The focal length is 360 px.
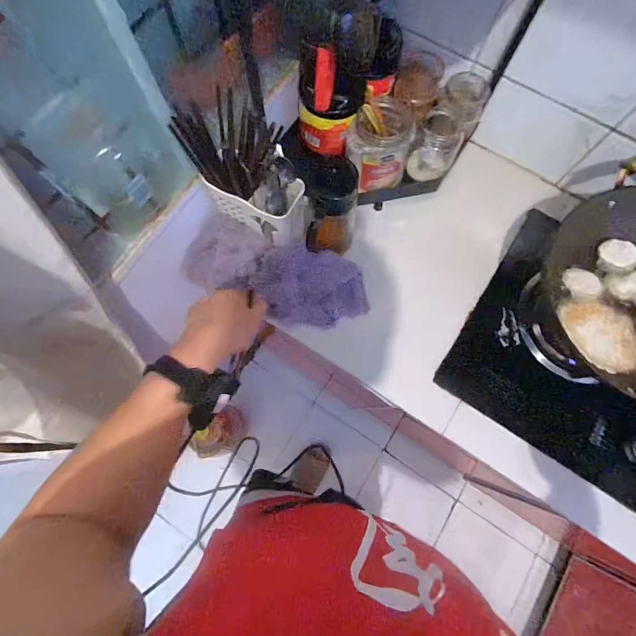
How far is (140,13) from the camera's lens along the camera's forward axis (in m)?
0.351

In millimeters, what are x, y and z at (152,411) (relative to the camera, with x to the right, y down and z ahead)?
(-160, 91, 347)

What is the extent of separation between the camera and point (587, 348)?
543mm

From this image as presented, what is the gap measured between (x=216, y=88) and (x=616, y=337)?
0.683 m

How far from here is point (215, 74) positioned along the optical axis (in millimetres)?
457

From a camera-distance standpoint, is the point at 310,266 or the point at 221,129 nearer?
the point at 221,129

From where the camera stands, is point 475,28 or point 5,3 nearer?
point 5,3

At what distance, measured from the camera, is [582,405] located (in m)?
0.593

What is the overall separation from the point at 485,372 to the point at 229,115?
58.7cm

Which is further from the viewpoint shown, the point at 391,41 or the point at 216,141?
the point at 391,41

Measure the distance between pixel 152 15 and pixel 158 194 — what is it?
0.199 meters

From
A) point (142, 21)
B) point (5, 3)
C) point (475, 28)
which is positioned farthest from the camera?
point (475, 28)

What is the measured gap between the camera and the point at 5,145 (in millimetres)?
304

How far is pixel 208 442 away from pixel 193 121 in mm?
801

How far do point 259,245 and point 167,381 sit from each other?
30.7 cm

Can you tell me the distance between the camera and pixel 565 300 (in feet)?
1.864

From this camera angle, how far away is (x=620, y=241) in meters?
0.582

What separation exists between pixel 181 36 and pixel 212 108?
87mm

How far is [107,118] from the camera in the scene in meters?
0.386

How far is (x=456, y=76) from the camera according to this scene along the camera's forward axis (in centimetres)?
62.6

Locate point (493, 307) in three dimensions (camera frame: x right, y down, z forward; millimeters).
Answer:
(315, -18, 641)

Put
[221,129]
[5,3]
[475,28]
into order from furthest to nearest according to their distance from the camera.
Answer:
1. [475,28]
2. [221,129]
3. [5,3]

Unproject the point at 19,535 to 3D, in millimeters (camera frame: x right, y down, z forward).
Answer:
(-222, 162, 266)
